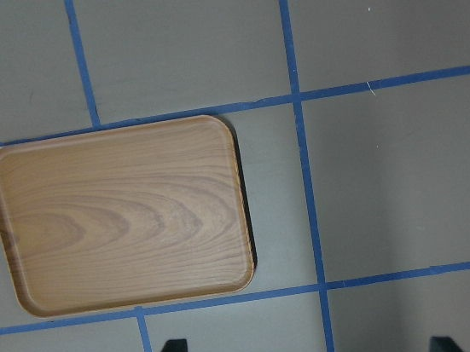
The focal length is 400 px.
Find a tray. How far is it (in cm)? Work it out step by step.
Pixel: (124, 216)
Endpoints: (110, 130), (135, 304)
Apparent span = √((135 - 110)² + (304 - 130)²) = 176 px
True span ≈ 22.4 cm
Depth = focal length × true span / apparent span = 400 × 22.4 / 176 = 50.9 cm
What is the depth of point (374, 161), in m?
0.482
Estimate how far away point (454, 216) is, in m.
0.493
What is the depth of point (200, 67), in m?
0.463
